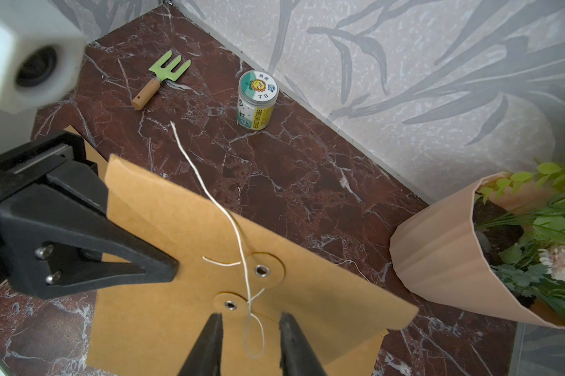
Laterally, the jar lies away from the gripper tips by 1.3 centimeters right.
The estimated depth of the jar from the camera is 45.1 centimeters.
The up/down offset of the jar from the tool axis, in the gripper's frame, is 7.1 centimeters up.
